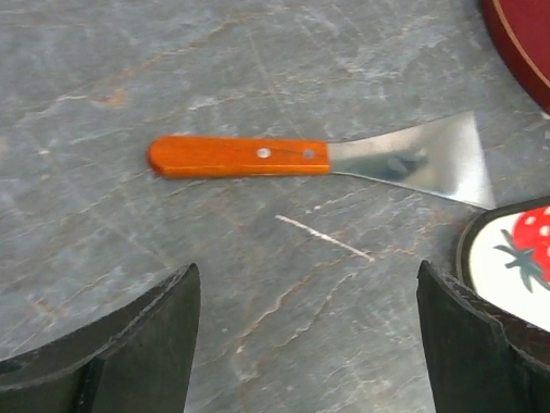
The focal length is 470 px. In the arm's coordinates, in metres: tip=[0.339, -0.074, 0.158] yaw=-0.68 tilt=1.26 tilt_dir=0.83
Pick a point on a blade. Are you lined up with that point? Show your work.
Blade: at (423, 158)
Where the gripper would land if lowered vertically: (268, 336)
Offset right in the picture ≈ 0.108 m
Offset up in the picture ≈ 0.129 m
Picture right, in the arm's axes = (cos(yaw), sin(yaw)) = (cos(-0.68), sin(-0.68)) = (0.778, -0.629)
Picture up, in the arm's axes = (-sin(yaw), cos(yaw)) = (0.629, 0.778)
Move = offset right · picture right + offset up · picture up = 0.108 · (0.778, -0.629) + 0.129 · (0.629, 0.778) = (0.165, 0.032) m
New position = tip + move = (0.339, -0.074) + (0.165, 0.032) = (0.504, -0.042) m
Length of the move = √(0.165² + 0.032²) = 0.168 m
Lined up (within 0.02 m)? 0.168 ≥ 0.02, so no
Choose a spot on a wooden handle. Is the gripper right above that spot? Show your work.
Wooden handle: at (186, 157)
Where the gripper would land if lowered vertically: (268, 336)
Offset right in the picture ≈ -0.056 m
Offset up in the picture ≈ 0.103 m
Picture right, in the arm's axes = (cos(yaw), sin(yaw)) = (cos(-0.68), sin(-0.68)) = (0.778, -0.629)
Picture up, in the arm's axes = (-sin(yaw), cos(yaw)) = (0.629, 0.778)
Move = offset right · picture right + offset up · picture up = -0.056 · (0.778, -0.629) + 0.103 · (0.629, 0.778) = (0.021, 0.115) m
New position = tip + move = (0.339, -0.074) + (0.021, 0.115) = (0.360, 0.041) m
Length of the move = √(0.021² + 0.115²) = 0.117 m
Lined up (within 0.02 m)? 0.117 ≥ 0.02, so no
